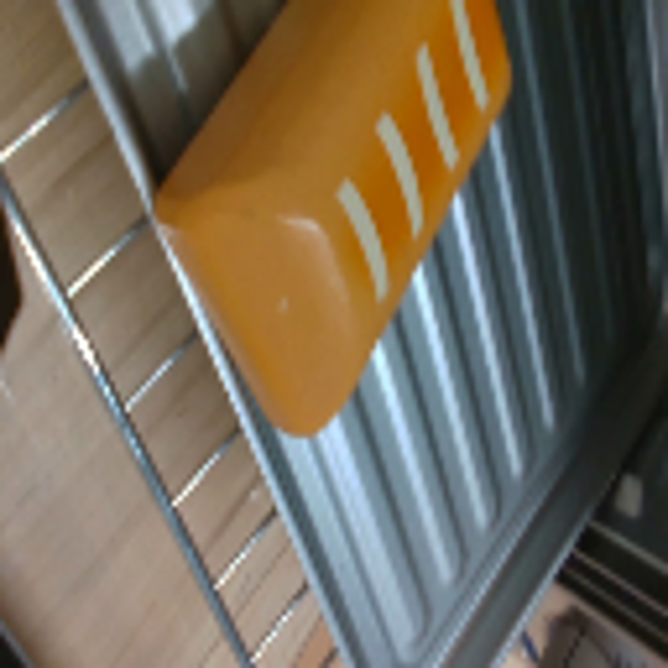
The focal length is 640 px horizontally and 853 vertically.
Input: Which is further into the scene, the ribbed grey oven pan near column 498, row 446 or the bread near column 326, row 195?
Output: The ribbed grey oven pan, by depth.
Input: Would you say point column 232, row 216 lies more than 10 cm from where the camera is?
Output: yes
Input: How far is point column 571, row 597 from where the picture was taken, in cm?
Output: Approximately 25.9 cm.
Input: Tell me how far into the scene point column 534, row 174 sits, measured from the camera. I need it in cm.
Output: Somewhere near 21.8 cm.
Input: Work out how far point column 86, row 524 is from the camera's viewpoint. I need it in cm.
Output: It's about 24.0 cm away.
